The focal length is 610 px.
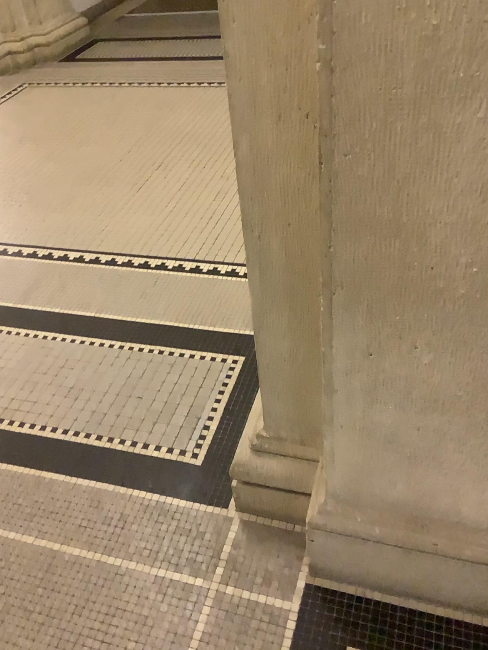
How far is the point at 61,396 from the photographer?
2.08 metres

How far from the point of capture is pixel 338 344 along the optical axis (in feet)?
3.50

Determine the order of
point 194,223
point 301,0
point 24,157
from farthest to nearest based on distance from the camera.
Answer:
point 24,157 > point 194,223 > point 301,0

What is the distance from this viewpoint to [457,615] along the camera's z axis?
1.41 meters

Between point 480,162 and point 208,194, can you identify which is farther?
point 208,194

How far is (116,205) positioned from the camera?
10.2 feet

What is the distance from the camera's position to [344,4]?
718 millimetres

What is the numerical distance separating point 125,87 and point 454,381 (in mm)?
4318

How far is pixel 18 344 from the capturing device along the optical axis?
232cm

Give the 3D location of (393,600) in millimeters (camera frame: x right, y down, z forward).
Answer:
(347, 640, 1448)

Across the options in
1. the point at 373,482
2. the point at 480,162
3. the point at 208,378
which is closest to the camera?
the point at 480,162

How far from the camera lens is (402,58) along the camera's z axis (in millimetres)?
740

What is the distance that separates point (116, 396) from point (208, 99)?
287 centimetres

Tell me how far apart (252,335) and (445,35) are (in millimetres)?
854

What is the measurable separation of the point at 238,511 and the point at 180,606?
0.90 ft

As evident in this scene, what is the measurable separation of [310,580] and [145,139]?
9.76ft

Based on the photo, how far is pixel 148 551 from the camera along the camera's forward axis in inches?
63.1

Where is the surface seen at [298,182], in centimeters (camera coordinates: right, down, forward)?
(10, -26, 110)

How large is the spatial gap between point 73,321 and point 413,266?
175cm

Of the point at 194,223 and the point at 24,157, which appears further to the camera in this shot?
the point at 24,157

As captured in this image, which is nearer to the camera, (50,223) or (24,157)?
(50,223)

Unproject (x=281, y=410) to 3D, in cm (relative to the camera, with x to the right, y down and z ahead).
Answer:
(9, 20, 146)

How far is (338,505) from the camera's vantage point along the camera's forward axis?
1.35 metres
